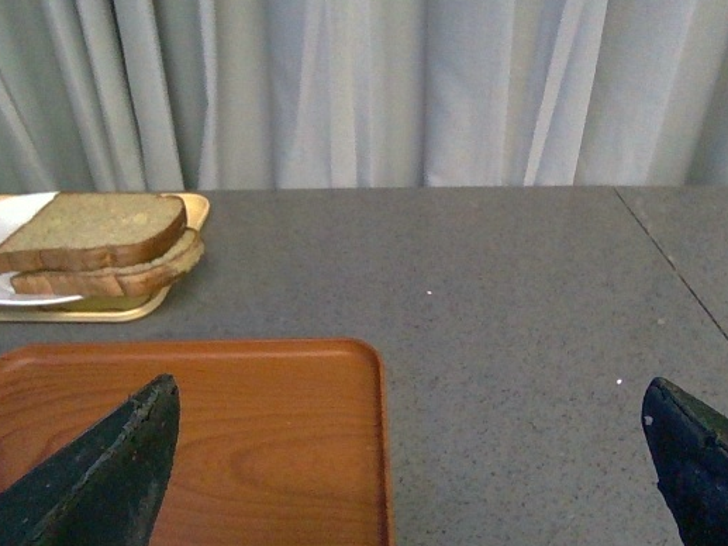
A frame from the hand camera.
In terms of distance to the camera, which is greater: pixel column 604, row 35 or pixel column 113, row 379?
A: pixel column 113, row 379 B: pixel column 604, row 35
B
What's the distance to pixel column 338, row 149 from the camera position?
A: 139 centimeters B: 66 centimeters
B
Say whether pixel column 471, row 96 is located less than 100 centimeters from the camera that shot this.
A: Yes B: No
A
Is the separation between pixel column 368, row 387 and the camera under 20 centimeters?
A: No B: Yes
A
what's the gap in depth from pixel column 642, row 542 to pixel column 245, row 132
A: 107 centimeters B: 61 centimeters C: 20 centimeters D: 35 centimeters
D
